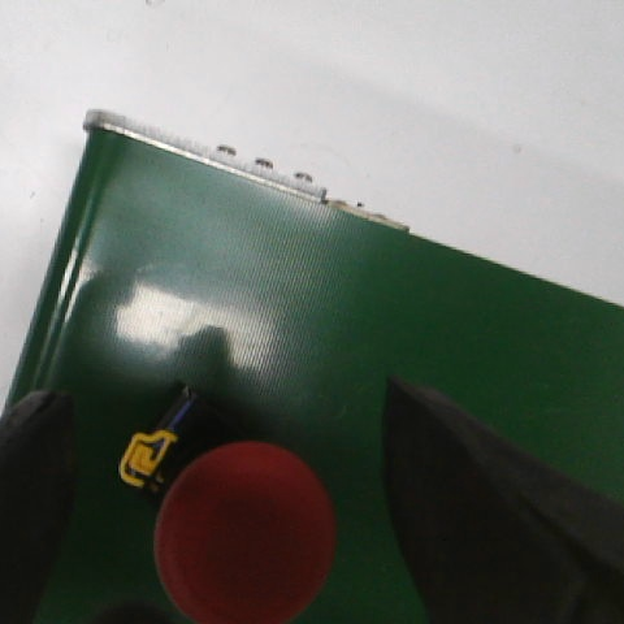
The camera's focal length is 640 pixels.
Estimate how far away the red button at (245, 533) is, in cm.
14.7
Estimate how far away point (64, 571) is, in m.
0.195
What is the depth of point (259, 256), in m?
0.208
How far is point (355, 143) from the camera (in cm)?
28.7
